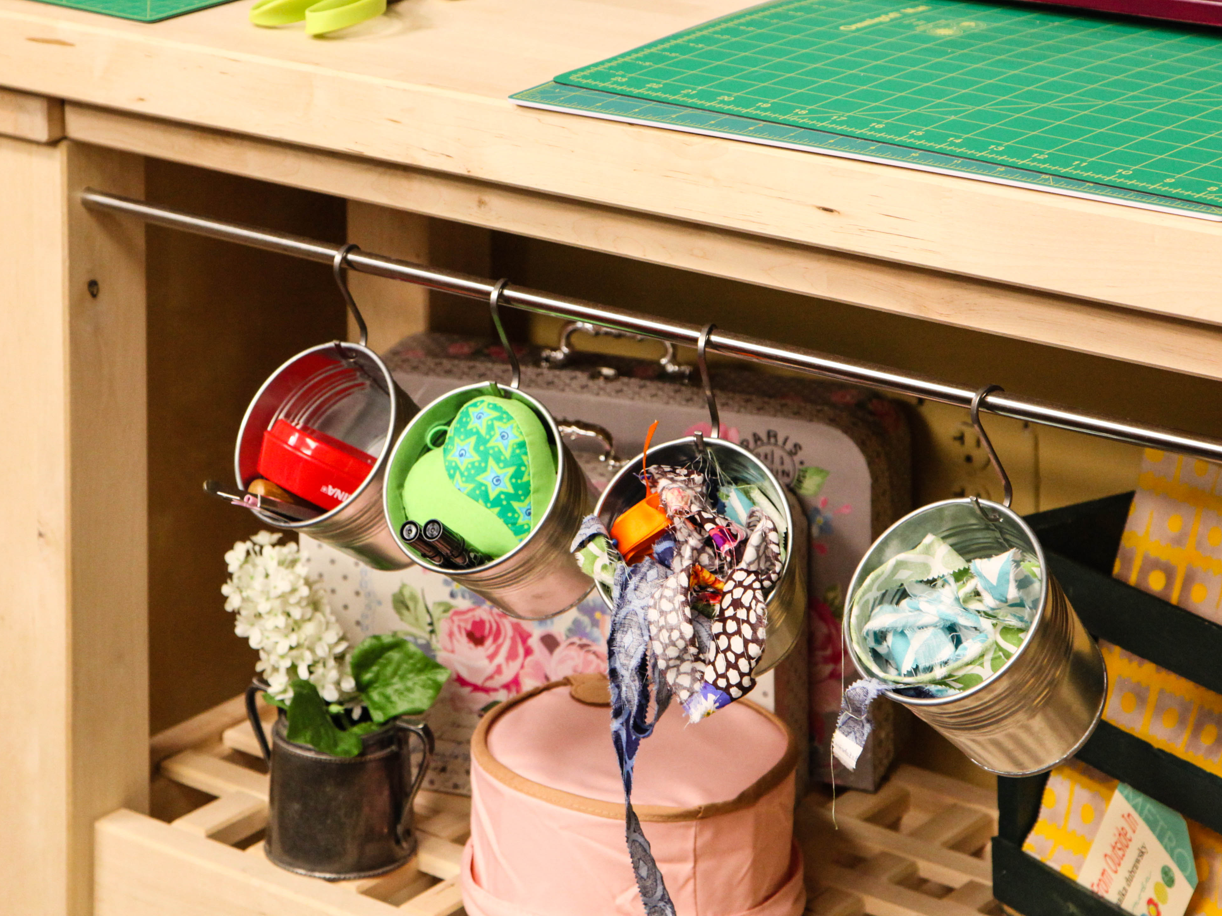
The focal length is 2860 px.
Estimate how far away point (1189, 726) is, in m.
2.27
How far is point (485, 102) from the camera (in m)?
2.05
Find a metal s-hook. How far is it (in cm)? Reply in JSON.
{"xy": [988, 441], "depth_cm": 200.5}
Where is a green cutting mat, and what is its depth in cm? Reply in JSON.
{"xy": [838, 144], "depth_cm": 192.3}
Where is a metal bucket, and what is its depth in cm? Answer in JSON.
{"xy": [1030, 679], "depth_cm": 196.6}
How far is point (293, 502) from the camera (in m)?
2.33
